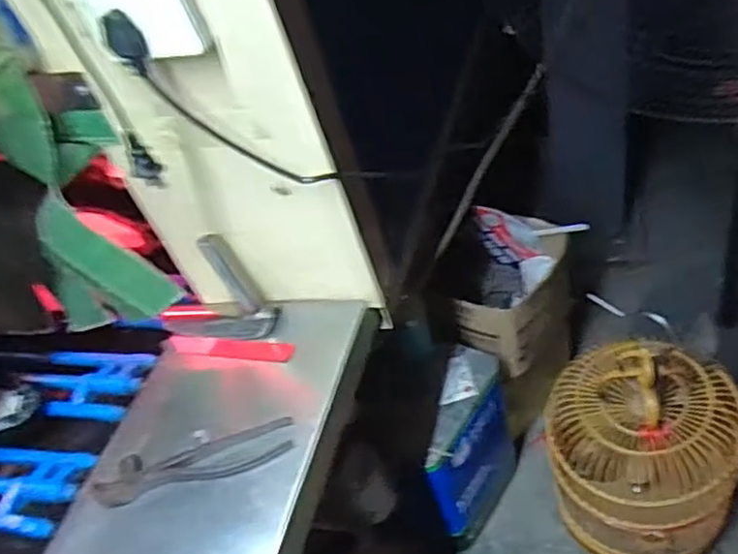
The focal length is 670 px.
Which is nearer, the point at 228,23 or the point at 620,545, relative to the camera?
the point at 228,23

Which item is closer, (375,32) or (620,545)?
(375,32)

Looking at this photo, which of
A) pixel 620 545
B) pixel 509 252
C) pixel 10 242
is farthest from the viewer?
pixel 509 252

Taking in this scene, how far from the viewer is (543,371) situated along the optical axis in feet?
4.537

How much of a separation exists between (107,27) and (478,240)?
85.0 cm

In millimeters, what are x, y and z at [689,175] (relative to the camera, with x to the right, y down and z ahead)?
(859, -272, 1688)

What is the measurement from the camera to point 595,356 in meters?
1.078

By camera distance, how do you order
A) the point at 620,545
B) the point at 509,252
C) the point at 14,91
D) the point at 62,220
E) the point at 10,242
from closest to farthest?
the point at 14,91
the point at 62,220
the point at 10,242
the point at 620,545
the point at 509,252

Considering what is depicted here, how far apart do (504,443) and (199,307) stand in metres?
0.711

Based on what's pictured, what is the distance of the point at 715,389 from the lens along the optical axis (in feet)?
3.443

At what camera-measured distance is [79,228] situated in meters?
0.784

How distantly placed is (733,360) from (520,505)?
0.584 meters

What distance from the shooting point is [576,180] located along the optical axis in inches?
61.12

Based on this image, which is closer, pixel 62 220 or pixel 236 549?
pixel 236 549

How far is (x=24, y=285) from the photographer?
3.028ft

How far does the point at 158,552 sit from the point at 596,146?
1264mm

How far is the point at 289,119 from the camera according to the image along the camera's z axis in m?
0.661

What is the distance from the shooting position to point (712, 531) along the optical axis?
3.455 ft

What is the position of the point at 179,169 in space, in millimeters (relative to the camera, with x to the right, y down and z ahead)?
(-192, -110, 768)

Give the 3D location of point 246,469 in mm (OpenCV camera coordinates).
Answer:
(-118, 197, 698)

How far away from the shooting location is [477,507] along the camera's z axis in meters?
1.272

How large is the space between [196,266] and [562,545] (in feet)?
3.003

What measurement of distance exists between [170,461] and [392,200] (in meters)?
0.381
